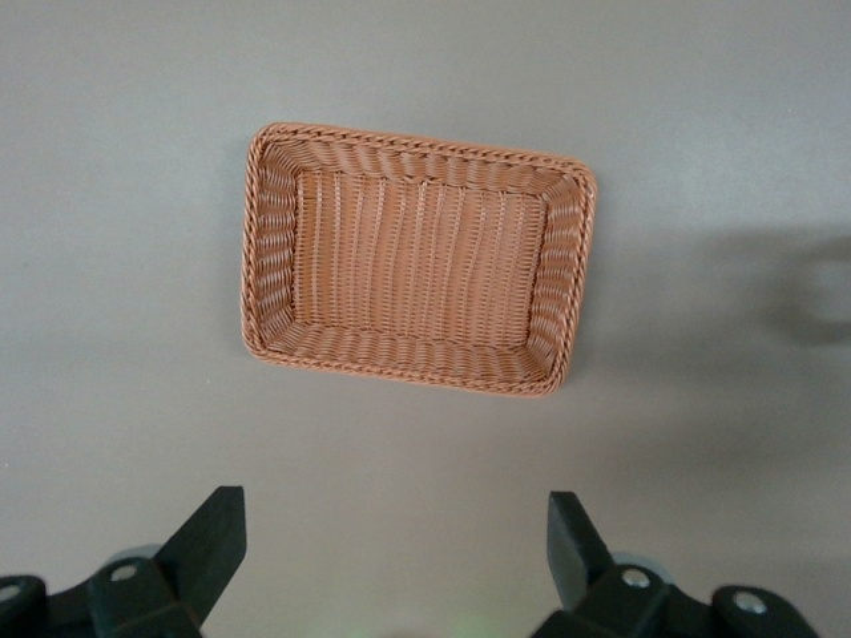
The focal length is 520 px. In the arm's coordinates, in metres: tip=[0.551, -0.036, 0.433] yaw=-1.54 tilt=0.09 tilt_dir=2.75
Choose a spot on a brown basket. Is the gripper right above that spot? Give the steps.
Brown basket: at (420, 259)
Where the gripper would land: (434, 314)
Gap right in the image ≈ -0.014 m
Gap up in the image ≈ 0.061 m
Image right, in the arm's axes = (cos(yaw), sin(yaw)) = (cos(-1.54), sin(-1.54)) = (0.031, -1.000)
Image up, in the arm's axes = (-sin(yaw), cos(yaw)) = (1.000, 0.031)
Move = gap right × image right + gap up × image up = -0.014 × (0.031, -1.000) + 0.061 × (1.000, 0.031) = (0.061, 0.016) m
Goal = tip + move = (0.551, -0.036) + (0.061, 0.016) = (0.612, -0.020) m
Length of the move = √(0.061² + 0.016²) = 0.063 m
Lined up (within 0.02 m)? 0.063 ≥ 0.02, so no
